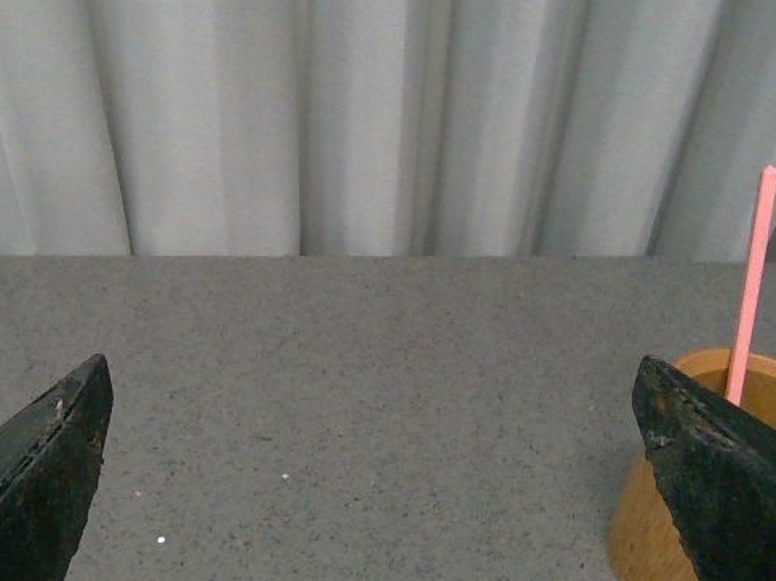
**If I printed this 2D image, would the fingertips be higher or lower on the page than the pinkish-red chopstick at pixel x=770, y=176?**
lower

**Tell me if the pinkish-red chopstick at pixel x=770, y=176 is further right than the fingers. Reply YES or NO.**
YES

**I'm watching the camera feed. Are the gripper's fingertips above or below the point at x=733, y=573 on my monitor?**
above

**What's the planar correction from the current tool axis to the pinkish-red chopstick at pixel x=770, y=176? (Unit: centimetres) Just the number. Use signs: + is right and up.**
[22.6, -6.7]

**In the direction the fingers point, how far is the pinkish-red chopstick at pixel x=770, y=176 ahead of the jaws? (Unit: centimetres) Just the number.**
21.4

